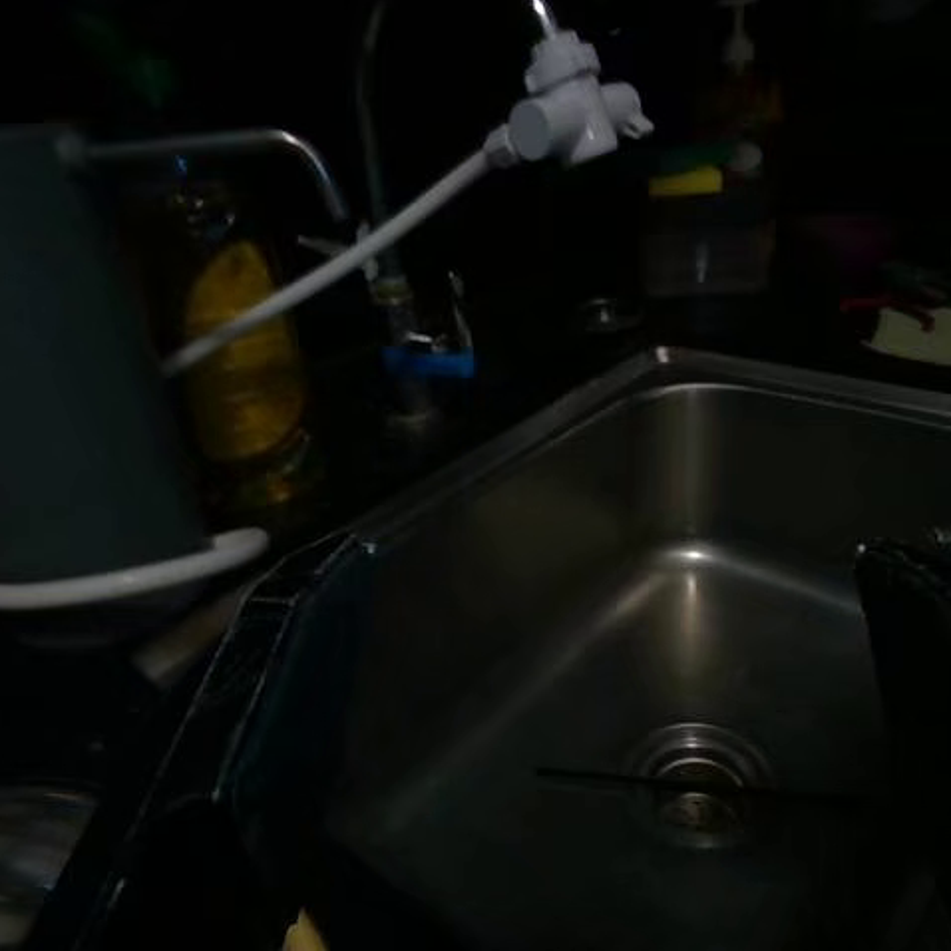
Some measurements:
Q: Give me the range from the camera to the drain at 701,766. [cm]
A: 60.6
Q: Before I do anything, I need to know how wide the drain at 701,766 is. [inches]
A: 3.9
